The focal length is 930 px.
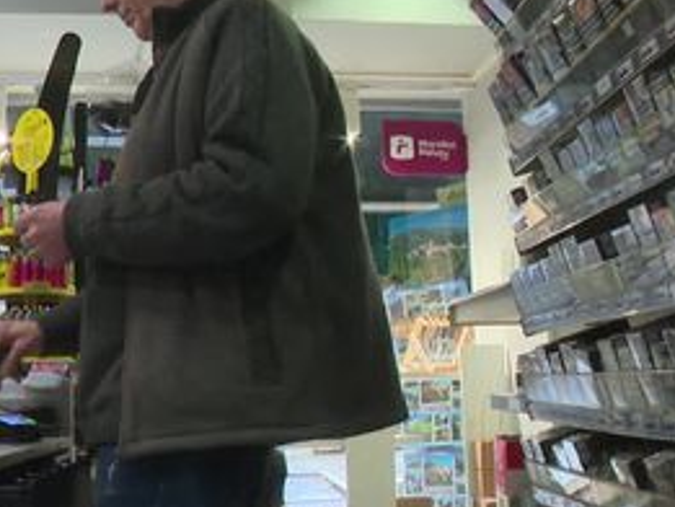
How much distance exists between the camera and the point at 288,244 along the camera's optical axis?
1.27 metres

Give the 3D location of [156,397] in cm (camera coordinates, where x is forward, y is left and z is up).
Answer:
(113, 22, -18)

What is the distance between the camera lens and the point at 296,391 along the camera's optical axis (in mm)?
1193

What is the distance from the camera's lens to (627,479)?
196 cm

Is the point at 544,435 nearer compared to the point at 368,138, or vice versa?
the point at 544,435

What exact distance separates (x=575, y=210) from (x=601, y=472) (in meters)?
0.59

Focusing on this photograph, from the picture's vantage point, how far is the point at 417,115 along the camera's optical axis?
443cm

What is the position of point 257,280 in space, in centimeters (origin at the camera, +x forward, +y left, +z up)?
(125, 11, -4)

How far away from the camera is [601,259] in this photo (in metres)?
2.02

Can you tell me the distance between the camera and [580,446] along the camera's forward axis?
7.31 ft

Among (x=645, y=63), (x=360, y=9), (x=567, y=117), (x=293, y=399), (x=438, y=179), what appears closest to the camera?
(x=293, y=399)

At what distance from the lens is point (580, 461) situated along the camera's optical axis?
2197mm

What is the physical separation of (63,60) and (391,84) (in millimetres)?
2329

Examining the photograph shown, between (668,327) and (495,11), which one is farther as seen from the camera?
(495,11)

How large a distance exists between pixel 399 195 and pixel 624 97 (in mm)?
3272

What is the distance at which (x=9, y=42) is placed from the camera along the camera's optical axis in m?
3.51

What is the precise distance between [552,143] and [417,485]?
6.44ft

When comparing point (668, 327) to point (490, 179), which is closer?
point (668, 327)

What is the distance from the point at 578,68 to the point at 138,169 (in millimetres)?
1138

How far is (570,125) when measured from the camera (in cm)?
214

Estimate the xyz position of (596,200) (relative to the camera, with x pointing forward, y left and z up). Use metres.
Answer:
(2.03, -0.55, 0.11)

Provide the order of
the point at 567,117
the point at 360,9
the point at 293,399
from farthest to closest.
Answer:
the point at 360,9 > the point at 567,117 > the point at 293,399

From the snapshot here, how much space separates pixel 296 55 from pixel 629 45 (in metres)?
0.85
